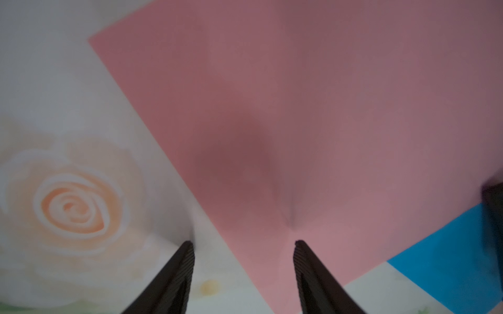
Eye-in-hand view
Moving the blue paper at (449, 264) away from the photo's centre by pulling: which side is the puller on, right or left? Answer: right
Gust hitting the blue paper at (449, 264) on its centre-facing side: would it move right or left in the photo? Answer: right
